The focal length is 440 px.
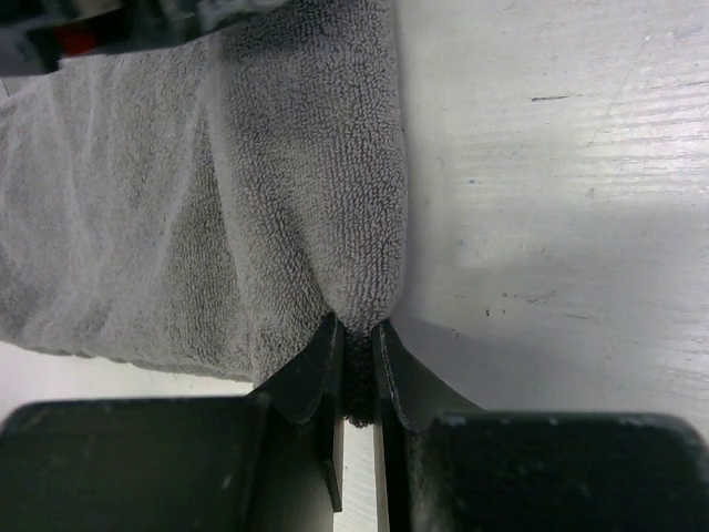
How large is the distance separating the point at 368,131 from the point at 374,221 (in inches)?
1.19

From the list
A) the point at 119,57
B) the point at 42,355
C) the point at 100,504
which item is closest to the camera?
the point at 100,504

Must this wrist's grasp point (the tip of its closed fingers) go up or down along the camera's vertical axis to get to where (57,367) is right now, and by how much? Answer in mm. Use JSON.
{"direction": "down", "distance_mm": 54}

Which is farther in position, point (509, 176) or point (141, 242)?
point (141, 242)

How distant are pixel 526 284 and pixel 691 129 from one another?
0.188ft

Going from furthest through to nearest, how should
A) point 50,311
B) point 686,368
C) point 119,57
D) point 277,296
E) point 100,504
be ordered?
point 50,311 > point 119,57 > point 277,296 > point 686,368 > point 100,504

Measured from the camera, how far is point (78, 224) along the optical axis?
0.249m

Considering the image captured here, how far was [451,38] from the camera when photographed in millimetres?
139

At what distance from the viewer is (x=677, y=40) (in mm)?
108

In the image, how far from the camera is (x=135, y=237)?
0.710 ft

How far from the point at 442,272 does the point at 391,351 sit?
50mm

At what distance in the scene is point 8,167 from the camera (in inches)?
11.17

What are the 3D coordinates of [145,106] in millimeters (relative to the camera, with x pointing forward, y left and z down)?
(198, 100, -76)

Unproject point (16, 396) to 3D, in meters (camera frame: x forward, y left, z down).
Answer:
(0.384, 0.310, 0.110)

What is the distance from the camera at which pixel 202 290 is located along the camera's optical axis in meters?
0.182

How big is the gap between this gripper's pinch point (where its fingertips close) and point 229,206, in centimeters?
6.3

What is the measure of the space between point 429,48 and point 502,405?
0.394 ft

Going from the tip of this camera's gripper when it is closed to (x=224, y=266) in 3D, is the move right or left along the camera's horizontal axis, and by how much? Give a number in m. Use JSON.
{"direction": "left", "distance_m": 0.055}

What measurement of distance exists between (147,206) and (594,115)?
7.46 inches

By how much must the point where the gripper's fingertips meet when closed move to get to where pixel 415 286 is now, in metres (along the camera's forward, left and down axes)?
(0.006, -0.020, -0.013)

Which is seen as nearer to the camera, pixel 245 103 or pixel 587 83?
pixel 587 83

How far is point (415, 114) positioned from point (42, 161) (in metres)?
0.244

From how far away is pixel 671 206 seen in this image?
0.368ft

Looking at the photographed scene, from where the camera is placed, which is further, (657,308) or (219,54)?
(219,54)

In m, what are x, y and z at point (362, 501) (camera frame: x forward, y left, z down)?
(0.179, 0.000, 0.095)

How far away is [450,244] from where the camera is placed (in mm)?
147

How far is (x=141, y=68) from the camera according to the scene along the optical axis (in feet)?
0.652
